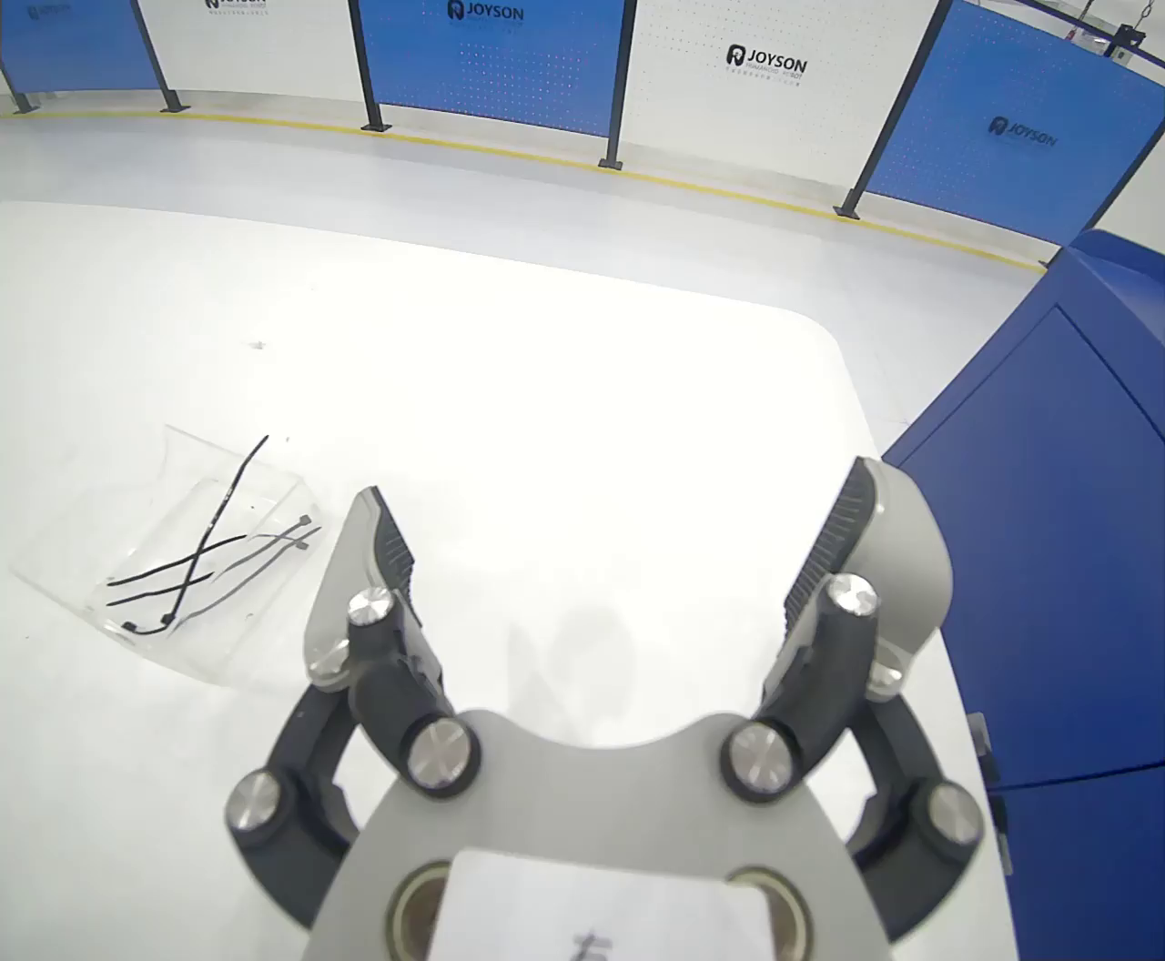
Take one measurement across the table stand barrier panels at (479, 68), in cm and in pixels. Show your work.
Real size ≈ 126.3 cm
Endpoints: (369, 68), (615, 68)
Size in the image = 615 - 369 = 246 px
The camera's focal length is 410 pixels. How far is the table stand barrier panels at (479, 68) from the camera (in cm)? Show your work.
Distance = focal length × real size / size in the image = 410 × 126.3 / 246 = 210.5 cm
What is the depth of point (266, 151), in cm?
197.4
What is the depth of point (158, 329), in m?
0.333
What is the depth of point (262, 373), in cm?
32.0
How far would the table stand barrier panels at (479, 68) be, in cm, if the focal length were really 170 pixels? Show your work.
Distance = focal length × real size / size in the image = 170 × 126.3 / 246 = 87.3 cm
